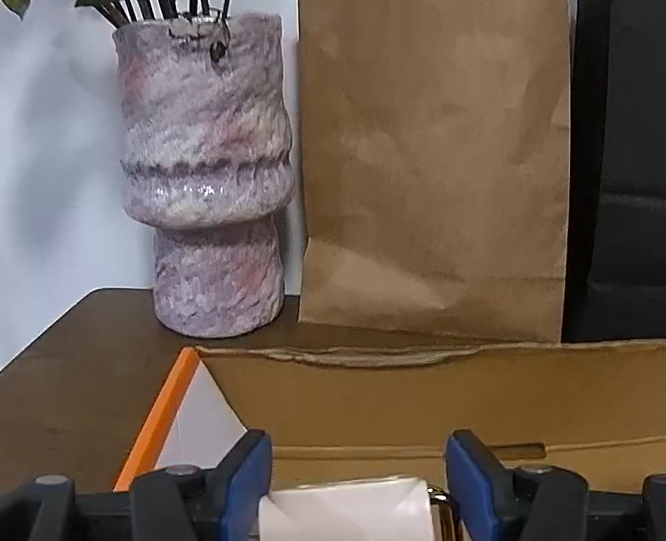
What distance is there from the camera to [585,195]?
1.311ft

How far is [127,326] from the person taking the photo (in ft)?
1.60

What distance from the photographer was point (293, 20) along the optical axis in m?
0.47

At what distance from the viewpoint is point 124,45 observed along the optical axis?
38.3 cm

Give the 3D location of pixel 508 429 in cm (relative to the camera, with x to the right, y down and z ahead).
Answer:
(9.9, 8.9, 31.7)

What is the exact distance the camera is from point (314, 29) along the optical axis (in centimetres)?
44.1

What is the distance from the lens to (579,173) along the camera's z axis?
1.348ft

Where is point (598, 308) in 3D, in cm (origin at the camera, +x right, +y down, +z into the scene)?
(19.0, 2.6, 39.7)

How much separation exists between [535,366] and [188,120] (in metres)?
0.27

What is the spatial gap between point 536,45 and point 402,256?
0.19m

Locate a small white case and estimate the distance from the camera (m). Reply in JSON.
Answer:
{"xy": [347, 535], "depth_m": 0.121}

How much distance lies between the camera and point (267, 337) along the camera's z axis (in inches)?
18.38

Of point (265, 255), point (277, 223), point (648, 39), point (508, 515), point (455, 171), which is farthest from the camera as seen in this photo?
point (277, 223)

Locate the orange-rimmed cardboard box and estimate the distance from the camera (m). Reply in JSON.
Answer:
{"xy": [445, 395], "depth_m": 0.309}

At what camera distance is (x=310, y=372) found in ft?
1.00

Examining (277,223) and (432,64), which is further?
(277,223)

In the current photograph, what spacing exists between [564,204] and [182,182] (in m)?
0.28

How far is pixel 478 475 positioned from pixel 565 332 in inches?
14.44

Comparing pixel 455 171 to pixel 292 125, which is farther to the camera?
pixel 292 125
